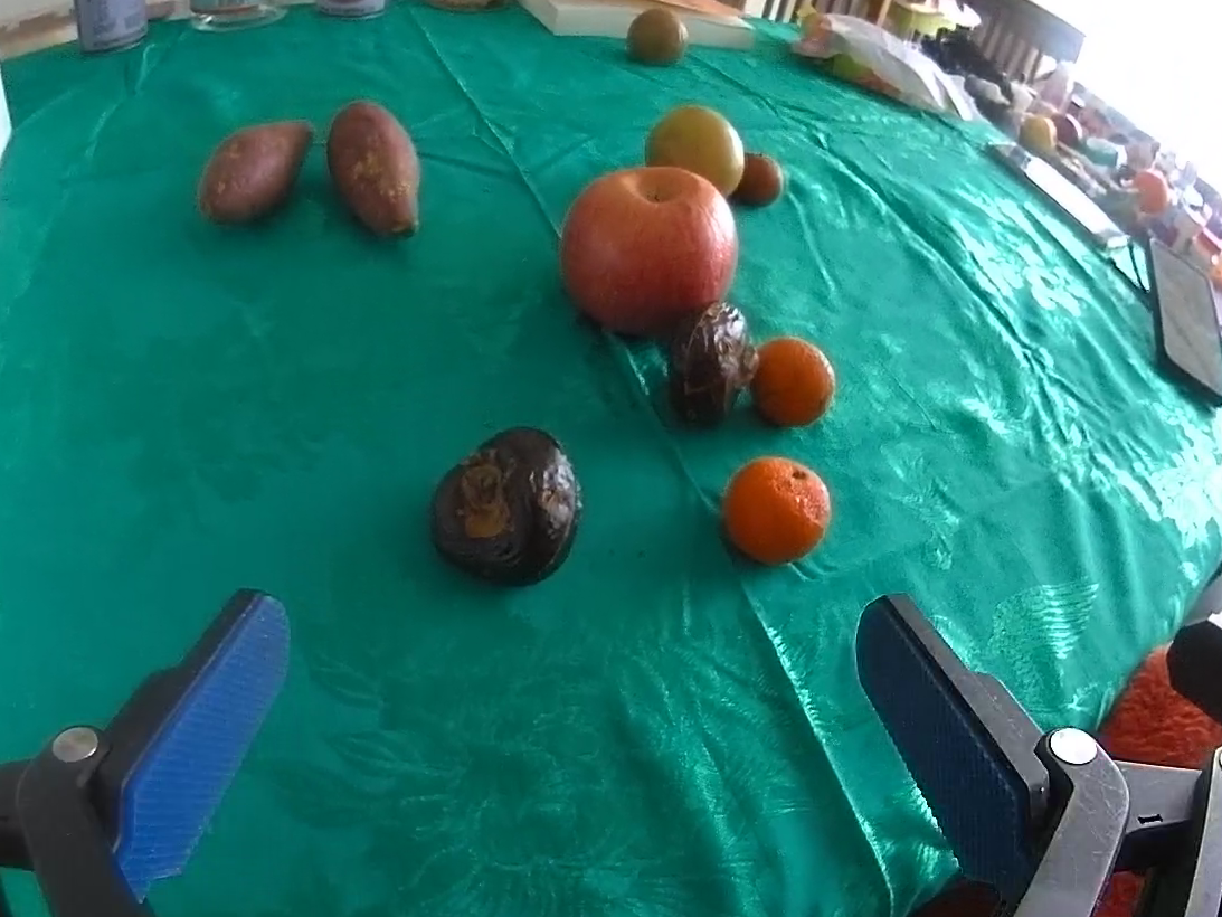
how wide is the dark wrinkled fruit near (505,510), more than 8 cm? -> Nope.
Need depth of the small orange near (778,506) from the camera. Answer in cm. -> 19.0 cm.
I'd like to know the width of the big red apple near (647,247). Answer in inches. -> 2.5 in.
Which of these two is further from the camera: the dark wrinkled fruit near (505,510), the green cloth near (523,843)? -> The dark wrinkled fruit.
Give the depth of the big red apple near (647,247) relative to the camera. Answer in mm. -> 231 mm.
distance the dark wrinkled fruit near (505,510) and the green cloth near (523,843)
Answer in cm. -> 8.4 cm.
